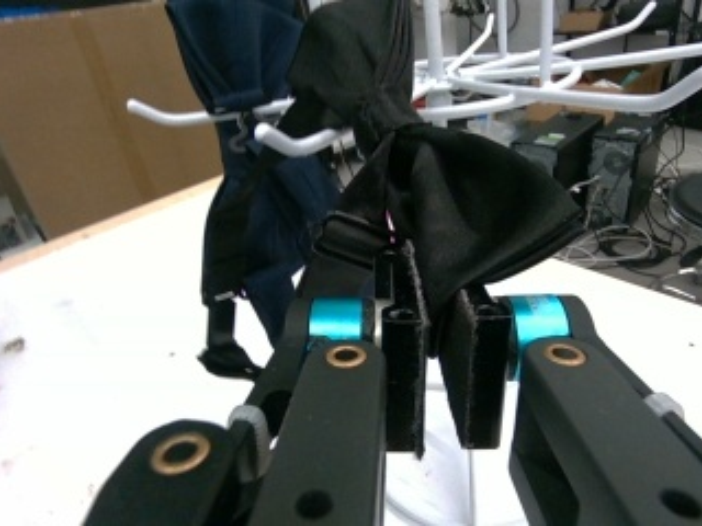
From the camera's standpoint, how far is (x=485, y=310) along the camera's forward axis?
0.083m

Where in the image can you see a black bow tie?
(459, 209)

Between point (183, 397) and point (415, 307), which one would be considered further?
point (183, 397)

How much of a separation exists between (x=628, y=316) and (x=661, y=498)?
348 mm

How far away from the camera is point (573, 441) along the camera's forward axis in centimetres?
5.4

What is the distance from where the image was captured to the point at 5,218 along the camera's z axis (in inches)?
86.53

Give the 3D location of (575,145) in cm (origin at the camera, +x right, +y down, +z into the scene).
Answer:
(73.6, -38.4, 151.7)

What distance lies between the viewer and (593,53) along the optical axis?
2708 millimetres

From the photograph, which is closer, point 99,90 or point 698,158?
point 99,90

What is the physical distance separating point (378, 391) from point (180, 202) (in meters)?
0.657

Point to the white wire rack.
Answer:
[571,75]

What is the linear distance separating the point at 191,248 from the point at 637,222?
164.2 centimetres

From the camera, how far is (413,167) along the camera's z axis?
10.8 cm

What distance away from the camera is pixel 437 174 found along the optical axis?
10.4 centimetres

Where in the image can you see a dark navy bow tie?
(251,198)

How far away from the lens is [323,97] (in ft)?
0.413

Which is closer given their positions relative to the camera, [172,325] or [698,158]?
[172,325]

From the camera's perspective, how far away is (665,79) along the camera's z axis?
235.5 centimetres

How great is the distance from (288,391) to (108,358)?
1.231 feet

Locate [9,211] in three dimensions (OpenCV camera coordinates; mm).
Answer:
(-1560, -237, 2253)
